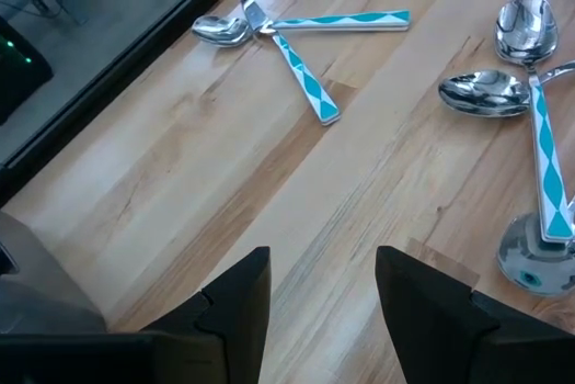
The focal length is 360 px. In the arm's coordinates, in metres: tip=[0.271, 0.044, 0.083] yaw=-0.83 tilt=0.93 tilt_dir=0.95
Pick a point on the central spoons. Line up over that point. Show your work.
Central spoons: at (486, 93)
Spot straight below the gripper: (359, 328)
Offset right in the picture ≈ 0.092 m
Offset up in the picture ≈ 0.127 m
Picture right, in the arm's axes = (cos(yaw), sin(yaw)) = (cos(-0.83), sin(-0.83)) = (0.675, -0.738)
Picture up, in the arm's axes = (-sin(yaw), cos(yaw)) = (0.738, 0.675)
Move = offset right × picture right + offset up × picture up = 0.092 × (0.675, -0.738) + 0.127 × (0.738, 0.675) = (0.156, 0.018) m
Target = tip + move = (0.271, 0.044) + (0.156, 0.018) = (0.427, 0.062) m
Distance to move = √(0.156² + 0.018²) = 0.157 m
Lined up before moving (within 0.02 m)? 0.157 ≥ 0.02, so no
